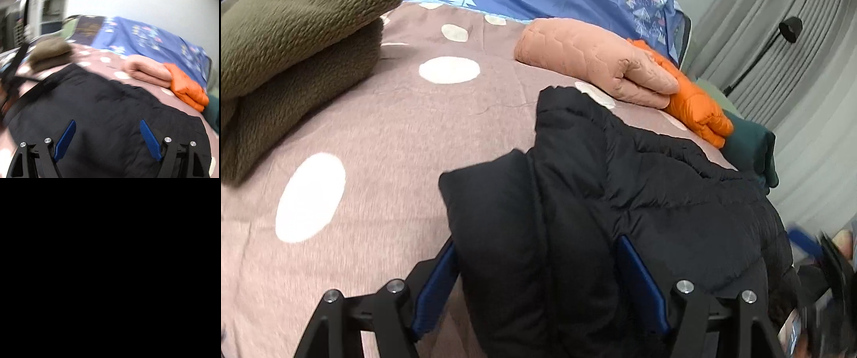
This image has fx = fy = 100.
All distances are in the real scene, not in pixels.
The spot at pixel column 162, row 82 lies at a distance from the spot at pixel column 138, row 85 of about 13.0 centimeters.
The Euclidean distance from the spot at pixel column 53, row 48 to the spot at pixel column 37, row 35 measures 288.3 centimeters.
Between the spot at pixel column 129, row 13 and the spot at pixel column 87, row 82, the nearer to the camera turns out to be the spot at pixel column 87, row 82.
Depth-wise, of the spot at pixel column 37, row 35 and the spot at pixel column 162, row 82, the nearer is the spot at pixel column 162, row 82.
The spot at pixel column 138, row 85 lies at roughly 36.0 centimeters from the camera.
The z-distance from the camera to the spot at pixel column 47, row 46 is 38.0 centimeters.
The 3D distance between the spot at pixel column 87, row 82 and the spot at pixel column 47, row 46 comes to 34.8 centimeters.
